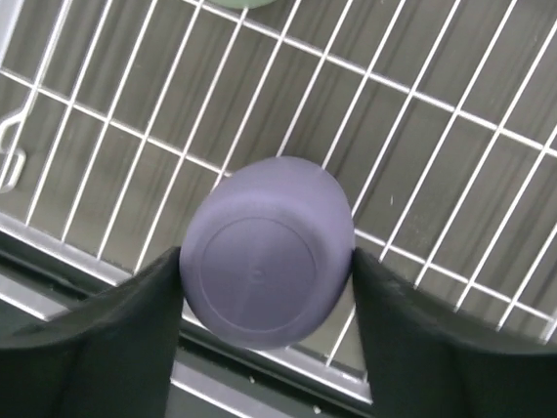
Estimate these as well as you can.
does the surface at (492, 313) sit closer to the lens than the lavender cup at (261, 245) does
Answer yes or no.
No.

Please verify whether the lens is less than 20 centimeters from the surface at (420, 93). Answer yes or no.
No.

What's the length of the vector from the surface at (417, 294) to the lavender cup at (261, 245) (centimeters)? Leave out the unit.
4.6

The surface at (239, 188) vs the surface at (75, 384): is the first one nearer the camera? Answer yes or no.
No.

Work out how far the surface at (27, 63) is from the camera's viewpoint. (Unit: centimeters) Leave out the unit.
27.9

